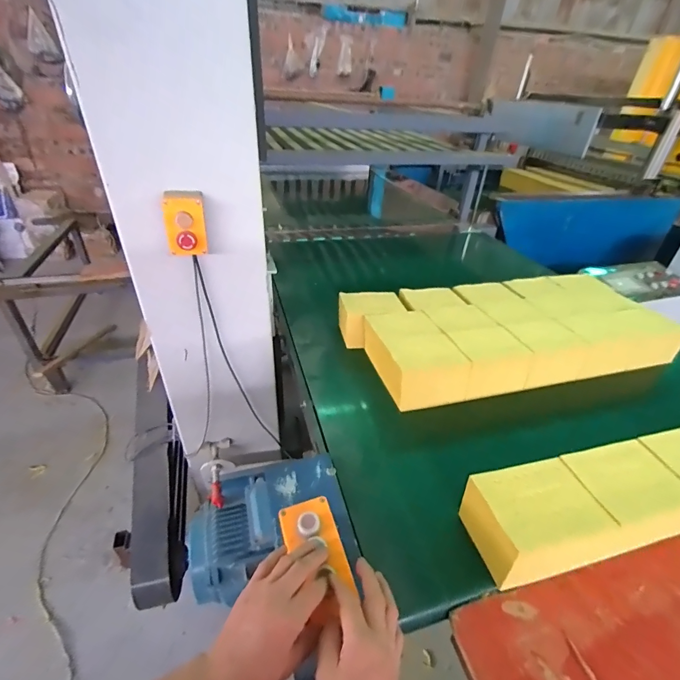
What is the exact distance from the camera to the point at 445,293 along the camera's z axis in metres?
1.038

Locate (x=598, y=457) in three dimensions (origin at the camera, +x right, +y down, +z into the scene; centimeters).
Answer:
(41.4, 18.8, 59.1)

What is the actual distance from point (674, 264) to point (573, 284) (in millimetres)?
1248

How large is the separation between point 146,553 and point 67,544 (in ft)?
1.708

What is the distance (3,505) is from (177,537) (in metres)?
1.065

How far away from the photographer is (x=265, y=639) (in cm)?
36.7

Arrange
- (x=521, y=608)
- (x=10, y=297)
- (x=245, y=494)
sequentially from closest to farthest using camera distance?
(x=521, y=608) < (x=245, y=494) < (x=10, y=297)

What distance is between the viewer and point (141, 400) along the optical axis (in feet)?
3.819

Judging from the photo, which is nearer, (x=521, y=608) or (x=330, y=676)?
(x=330, y=676)

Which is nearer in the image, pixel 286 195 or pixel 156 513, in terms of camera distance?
pixel 156 513

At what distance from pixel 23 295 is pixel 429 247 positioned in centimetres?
199.0

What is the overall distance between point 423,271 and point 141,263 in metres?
1.633

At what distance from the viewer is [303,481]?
0.631 m

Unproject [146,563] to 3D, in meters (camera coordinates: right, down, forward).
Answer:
(-0.528, 0.611, 1.007)

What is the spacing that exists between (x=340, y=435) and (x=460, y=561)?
296 millimetres

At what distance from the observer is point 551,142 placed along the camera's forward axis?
2191mm

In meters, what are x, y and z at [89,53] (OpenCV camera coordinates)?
(-0.404, -0.463, 0.595)

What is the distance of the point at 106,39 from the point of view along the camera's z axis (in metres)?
0.596

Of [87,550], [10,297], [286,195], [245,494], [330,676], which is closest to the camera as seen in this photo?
[330,676]

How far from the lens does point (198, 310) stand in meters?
0.874

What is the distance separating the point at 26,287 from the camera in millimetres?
1656

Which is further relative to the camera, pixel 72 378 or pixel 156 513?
pixel 72 378

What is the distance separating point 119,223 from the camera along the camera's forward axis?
74.8 centimetres
